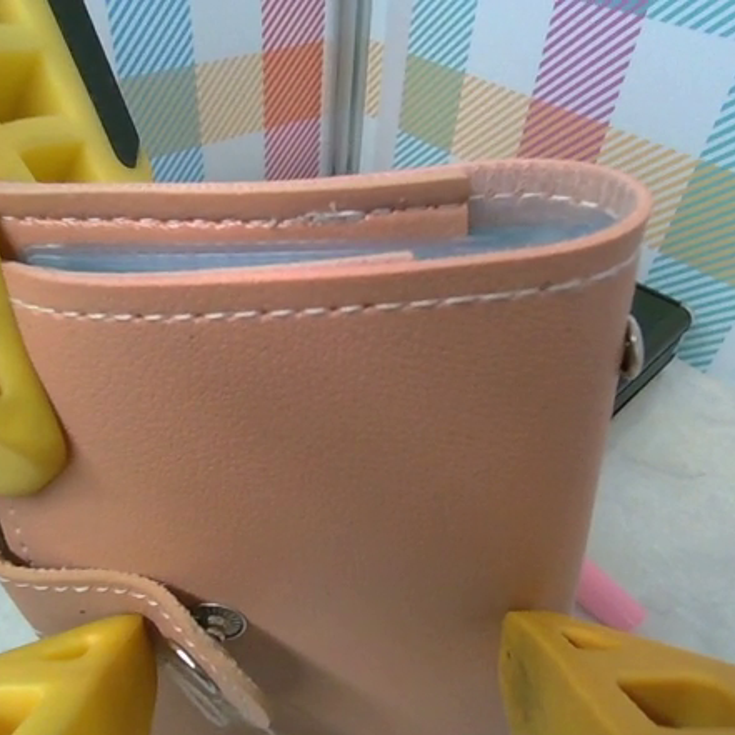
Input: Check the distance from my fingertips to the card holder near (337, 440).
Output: 3.8 centimetres
